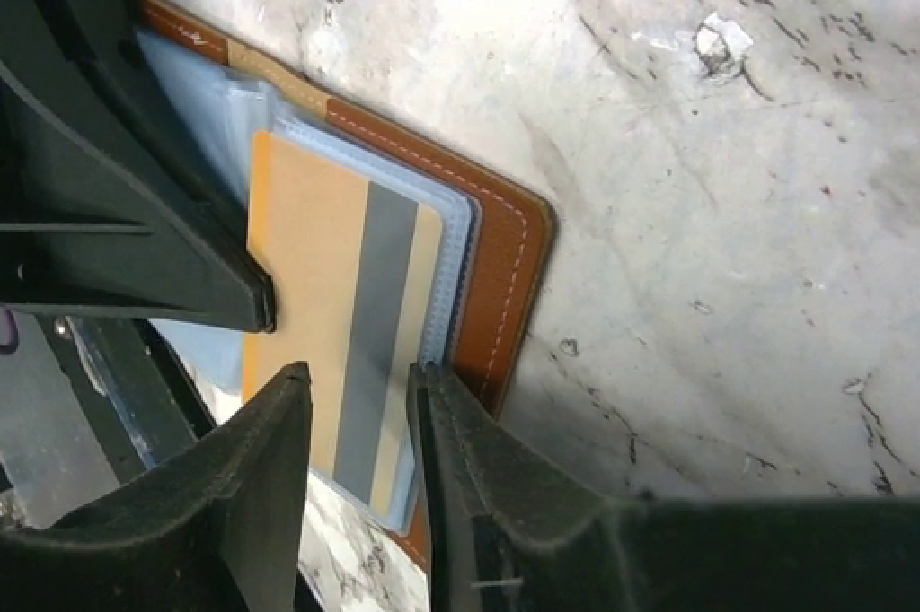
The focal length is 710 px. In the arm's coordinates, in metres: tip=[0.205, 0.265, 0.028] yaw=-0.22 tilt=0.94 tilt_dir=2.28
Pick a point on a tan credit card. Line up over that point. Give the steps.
Tan credit card: at (349, 250)
Going straight down, the gripper lands at: (401, 363)
Offset right in the picture ~ -0.013 m
Offset up in the picture ~ 0.024 m
Picture right, in the arm's axes = (cos(yaw), sin(yaw)) = (cos(-0.22), sin(-0.22)) = (0.976, -0.218)
Picture up, in the arm's axes = (-sin(yaw), cos(yaw)) = (0.218, 0.976)
Move = offset right * picture right + offset up * picture up = -0.013 * (0.976, -0.218) + 0.024 * (0.218, 0.976) = (-0.007, 0.026) m
Goal = tip + move = (0.205, 0.265) + (-0.007, 0.026) = (0.198, 0.291) m
Length of the move = sqrt((-0.007)**2 + 0.026**2) = 0.027 m
Already lined up (within 0.02 m)? 0.027 >= 0.02, so no
